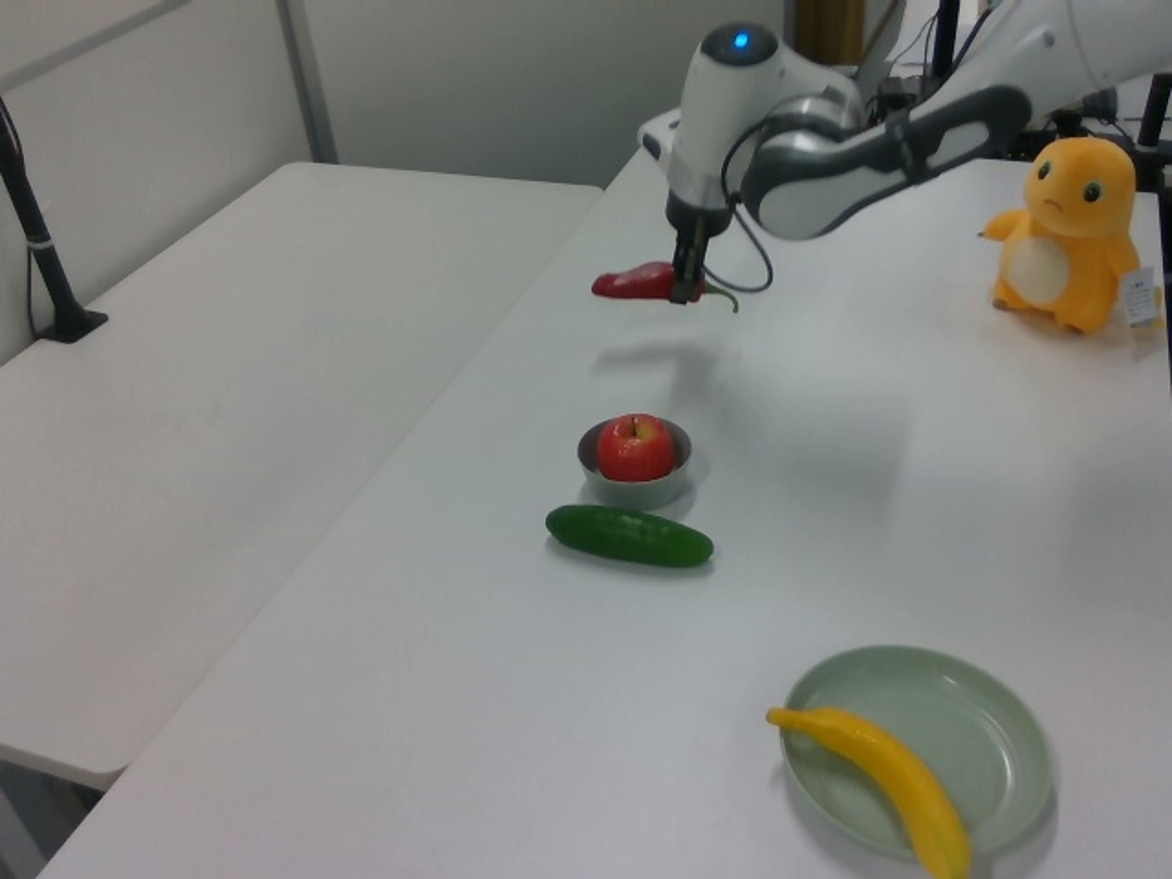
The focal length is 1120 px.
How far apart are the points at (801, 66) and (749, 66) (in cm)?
6.0
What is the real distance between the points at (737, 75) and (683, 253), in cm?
24.7
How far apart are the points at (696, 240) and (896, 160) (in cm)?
28.7
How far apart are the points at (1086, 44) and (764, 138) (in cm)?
28.5
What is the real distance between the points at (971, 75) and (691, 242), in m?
0.366
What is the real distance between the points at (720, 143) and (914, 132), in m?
0.202
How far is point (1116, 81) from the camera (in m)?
0.919
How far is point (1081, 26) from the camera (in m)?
0.892
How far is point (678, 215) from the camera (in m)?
1.202
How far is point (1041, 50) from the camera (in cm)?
91.2
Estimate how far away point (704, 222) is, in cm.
119.4
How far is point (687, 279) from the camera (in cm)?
123.1
